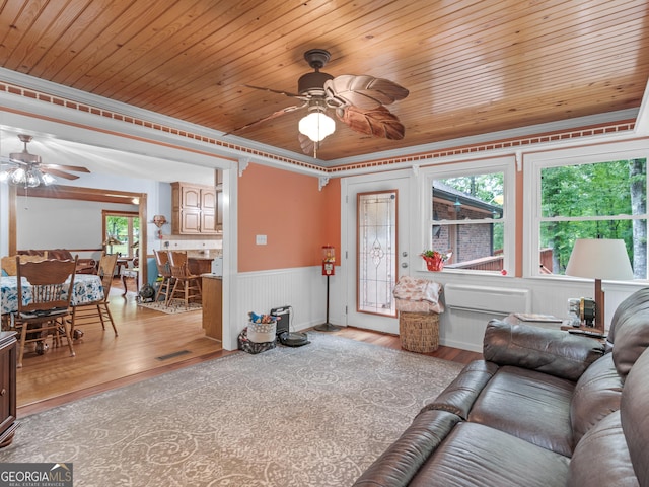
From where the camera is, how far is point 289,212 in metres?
4.85

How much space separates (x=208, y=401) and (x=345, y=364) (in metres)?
1.39

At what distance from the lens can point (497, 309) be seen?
3812 millimetres

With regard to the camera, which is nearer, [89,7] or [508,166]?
[89,7]

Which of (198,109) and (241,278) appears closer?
(198,109)

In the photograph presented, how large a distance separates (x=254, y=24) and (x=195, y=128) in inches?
79.0

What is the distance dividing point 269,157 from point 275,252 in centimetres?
121

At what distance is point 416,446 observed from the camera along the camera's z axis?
4.33 feet

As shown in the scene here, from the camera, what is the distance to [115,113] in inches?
121

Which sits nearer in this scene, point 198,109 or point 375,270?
point 198,109

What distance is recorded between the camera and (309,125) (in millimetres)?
2297

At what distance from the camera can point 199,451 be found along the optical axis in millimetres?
2107

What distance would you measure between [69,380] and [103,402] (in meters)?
0.73

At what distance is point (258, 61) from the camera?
2412mm

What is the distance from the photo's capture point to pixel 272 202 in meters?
4.62

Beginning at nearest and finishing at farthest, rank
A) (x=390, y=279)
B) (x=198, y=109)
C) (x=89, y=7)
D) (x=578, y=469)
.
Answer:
(x=578, y=469), (x=89, y=7), (x=198, y=109), (x=390, y=279)

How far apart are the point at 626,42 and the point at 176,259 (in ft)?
20.9

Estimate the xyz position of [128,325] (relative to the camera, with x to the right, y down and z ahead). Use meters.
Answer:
(-2.90, 1.21, 5.21)

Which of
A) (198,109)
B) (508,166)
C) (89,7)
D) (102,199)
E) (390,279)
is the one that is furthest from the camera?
(102,199)

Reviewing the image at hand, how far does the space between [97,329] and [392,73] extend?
5.07 meters

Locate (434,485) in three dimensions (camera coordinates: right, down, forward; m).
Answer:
(0.34, 0.75, 1.10)

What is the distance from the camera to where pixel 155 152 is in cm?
347

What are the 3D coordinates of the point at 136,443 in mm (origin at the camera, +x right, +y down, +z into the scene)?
(-1163, 1238, 2182)
